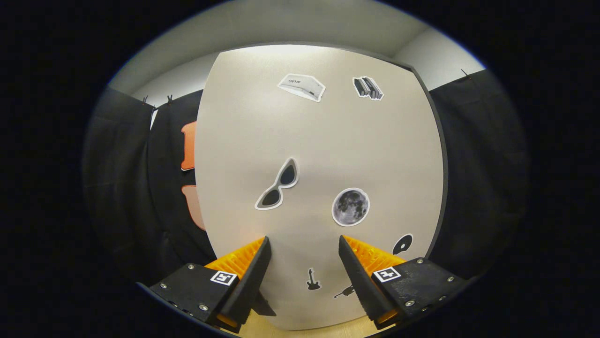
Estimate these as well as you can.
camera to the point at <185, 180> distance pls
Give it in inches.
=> 28.3 in.
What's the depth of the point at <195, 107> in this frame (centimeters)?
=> 75.2 cm.
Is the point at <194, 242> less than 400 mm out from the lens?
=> Nope.
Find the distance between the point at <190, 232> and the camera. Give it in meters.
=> 0.698 m.
